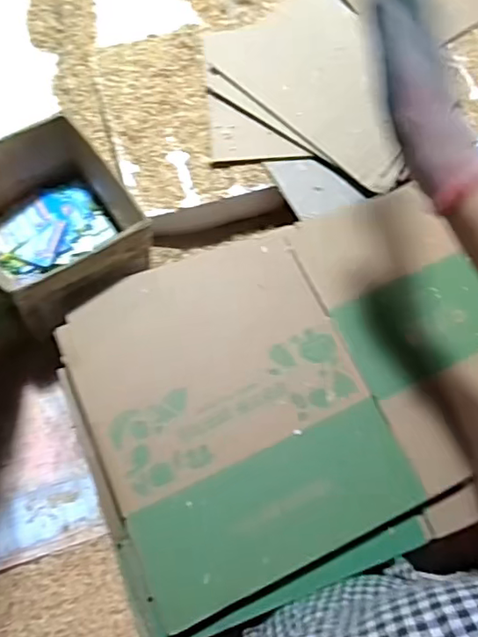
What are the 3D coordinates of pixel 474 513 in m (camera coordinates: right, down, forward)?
(0.207, 0.170, 0.537)

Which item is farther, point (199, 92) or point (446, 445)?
point (199, 92)

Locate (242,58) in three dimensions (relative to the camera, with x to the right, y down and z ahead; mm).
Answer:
(3, -314, 668)

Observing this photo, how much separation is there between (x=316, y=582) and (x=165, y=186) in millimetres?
410

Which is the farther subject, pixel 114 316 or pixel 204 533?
pixel 114 316

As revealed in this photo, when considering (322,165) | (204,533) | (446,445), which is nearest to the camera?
(204,533)

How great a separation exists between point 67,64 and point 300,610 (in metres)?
0.669

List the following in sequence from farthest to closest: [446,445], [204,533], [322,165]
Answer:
[322,165], [446,445], [204,533]

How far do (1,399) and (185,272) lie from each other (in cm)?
23.8

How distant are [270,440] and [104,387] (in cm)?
16.3

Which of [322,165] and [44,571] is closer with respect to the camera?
[44,571]

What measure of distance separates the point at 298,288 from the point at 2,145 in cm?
33.8

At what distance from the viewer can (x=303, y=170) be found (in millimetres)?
628

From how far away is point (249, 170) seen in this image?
62.9cm

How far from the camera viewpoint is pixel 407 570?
50.4cm

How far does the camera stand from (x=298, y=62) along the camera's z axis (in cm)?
66.5

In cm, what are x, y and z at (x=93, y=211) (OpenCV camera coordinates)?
(-16.8, -12.4, 64.4)

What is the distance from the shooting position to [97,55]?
2.178ft

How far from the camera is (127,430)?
511mm

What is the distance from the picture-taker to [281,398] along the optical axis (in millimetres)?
536

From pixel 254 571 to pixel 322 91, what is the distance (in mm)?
496

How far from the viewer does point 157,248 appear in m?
0.651

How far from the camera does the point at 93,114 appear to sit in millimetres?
684
